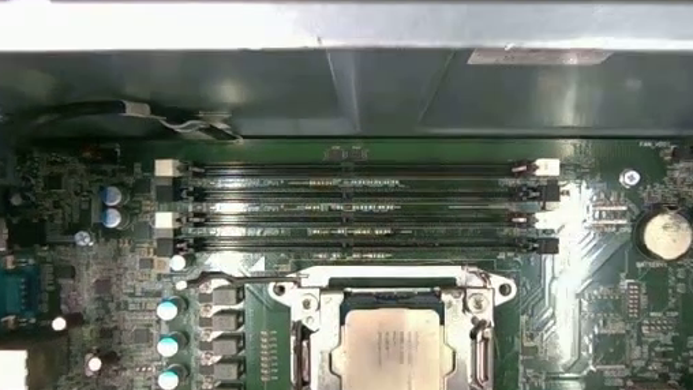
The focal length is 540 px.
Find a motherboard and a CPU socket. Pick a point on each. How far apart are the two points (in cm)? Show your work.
Motherboard: at (217, 304), depth ≈ 22.3 cm
CPU socket: at (388, 337), depth ≈ 22.1 cm
Gap in the image plane ≈ 7.2 cm
Depth gap = 22.3 − 22.1 = 0.2 cm
Total distance = √(gap in the image plane² + depth gap²) = √(7.2² + 0.2²) = 7.2 cm
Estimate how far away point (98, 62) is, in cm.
13.8
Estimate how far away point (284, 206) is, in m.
0.226
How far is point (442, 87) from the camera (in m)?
0.149
